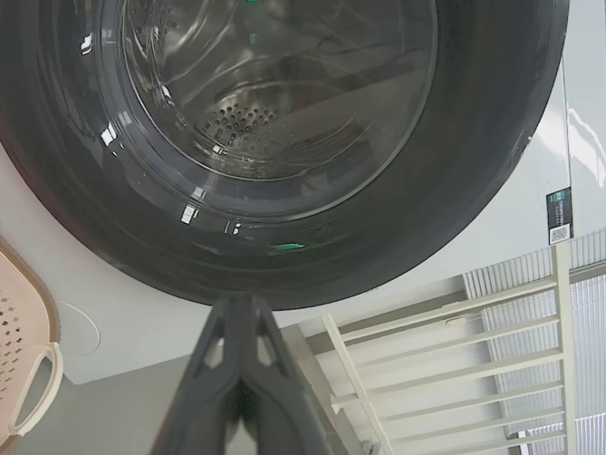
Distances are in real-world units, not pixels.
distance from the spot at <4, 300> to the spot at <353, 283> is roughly 39.2 centimeters
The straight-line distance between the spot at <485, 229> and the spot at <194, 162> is 30.5 centimeters.
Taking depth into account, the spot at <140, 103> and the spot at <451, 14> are 28.1 centimeters apart.
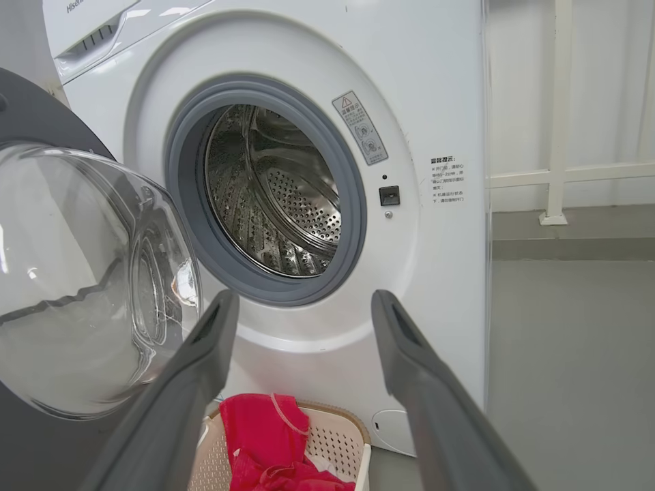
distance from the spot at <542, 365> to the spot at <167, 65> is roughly 85.1 centimeters
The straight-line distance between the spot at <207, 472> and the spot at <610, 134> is 139.4 centimeters.
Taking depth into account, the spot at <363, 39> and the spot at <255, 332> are 45.3 centimeters apart.
